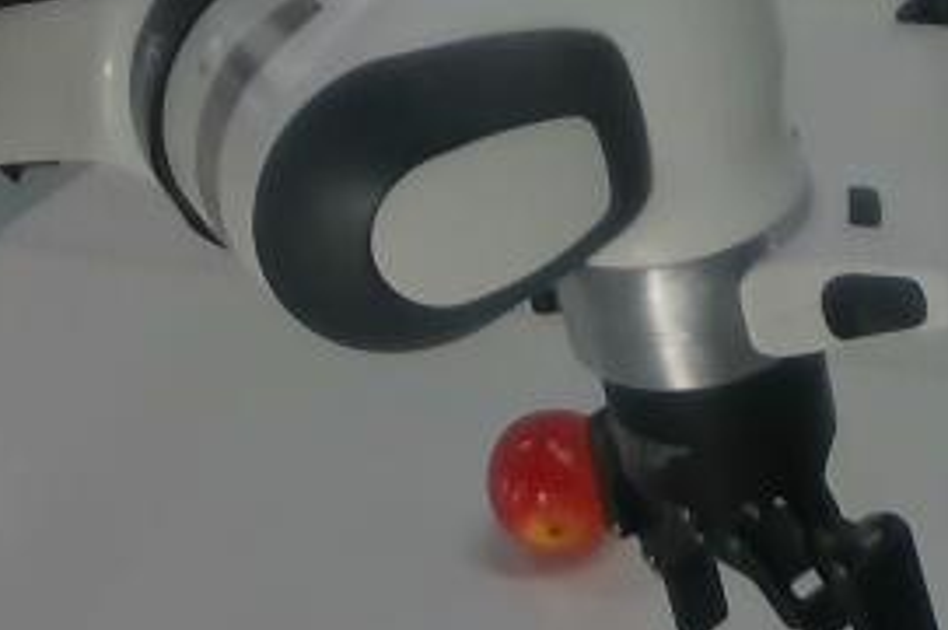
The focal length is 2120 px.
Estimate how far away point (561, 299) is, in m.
0.663
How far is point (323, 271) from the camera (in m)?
0.564
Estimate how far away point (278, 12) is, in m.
0.580
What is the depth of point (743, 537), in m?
0.718
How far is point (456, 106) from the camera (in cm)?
55.3
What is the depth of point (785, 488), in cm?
69.4
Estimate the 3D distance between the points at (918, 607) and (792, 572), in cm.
4.5
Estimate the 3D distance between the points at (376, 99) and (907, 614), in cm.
26.3
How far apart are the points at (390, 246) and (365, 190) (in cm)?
1.7
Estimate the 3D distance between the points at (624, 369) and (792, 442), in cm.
6.5
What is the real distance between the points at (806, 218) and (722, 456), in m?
0.084
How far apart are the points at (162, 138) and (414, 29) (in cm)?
9.7
